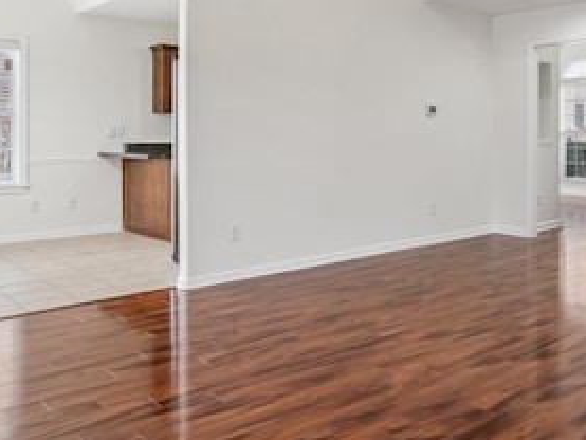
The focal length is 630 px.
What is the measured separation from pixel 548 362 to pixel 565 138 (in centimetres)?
869

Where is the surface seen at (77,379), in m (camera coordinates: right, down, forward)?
(-0.99, 0.74, 3.45)

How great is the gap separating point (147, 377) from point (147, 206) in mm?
4483

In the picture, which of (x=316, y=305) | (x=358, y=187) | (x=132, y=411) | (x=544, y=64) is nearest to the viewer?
(x=132, y=411)

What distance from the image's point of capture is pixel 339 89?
5617 millimetres

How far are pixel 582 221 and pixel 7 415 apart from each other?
6.61 meters

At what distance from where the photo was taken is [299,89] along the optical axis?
537 centimetres

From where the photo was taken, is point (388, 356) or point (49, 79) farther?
point (49, 79)

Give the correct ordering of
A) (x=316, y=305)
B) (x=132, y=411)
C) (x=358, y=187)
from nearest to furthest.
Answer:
(x=132, y=411) < (x=316, y=305) < (x=358, y=187)

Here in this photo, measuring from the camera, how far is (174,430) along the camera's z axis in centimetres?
280

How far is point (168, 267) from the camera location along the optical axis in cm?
600

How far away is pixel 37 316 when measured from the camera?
4.63m

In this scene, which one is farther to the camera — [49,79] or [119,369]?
[49,79]

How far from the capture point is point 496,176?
22.6 ft

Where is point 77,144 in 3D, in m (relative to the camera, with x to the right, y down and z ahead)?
(-2.41, -0.92, 7.87)

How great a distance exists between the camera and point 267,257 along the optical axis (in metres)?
5.40

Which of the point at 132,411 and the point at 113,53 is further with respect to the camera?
the point at 113,53

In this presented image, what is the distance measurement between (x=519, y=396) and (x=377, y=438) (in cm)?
71

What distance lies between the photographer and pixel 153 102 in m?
8.22

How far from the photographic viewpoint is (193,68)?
4.84 m

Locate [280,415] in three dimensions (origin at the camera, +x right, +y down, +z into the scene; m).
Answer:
(-0.03, 0.80, 2.85)

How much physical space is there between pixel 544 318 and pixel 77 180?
579 centimetres

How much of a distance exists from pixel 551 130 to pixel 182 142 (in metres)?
4.48
